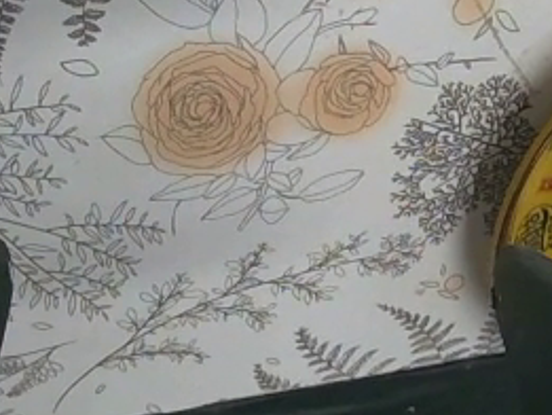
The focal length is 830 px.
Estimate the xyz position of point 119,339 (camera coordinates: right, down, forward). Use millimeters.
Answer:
(-49, 41, 260)

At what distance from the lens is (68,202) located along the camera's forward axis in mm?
228

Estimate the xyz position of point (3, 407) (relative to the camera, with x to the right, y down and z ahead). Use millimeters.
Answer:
(-86, 63, 262)

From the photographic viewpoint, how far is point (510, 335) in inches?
5.72

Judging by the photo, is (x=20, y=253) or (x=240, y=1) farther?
(x=20, y=253)

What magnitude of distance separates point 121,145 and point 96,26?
0.035 meters

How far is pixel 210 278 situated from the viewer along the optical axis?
0.257 meters

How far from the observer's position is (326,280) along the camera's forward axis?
272mm

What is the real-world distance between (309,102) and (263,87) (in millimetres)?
15

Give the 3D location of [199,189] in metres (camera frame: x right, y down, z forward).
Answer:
(-0.022, -0.005, 0.238)

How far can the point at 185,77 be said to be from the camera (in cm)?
21.7

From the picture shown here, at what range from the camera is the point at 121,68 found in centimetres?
21.0

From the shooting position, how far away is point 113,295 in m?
0.250

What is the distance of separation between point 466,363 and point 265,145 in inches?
5.33

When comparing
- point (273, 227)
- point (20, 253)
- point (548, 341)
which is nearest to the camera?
point (548, 341)

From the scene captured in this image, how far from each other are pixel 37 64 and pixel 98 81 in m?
0.016

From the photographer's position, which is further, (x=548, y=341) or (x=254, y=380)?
(x=254, y=380)

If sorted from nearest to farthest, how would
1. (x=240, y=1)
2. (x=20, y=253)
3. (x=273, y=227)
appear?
(x=240, y=1)
(x=20, y=253)
(x=273, y=227)

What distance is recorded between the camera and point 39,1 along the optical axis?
0.195 metres

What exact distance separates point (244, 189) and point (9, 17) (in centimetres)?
8.3

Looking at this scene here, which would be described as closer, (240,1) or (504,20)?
(240,1)

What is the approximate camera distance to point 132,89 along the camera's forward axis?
0.215 m
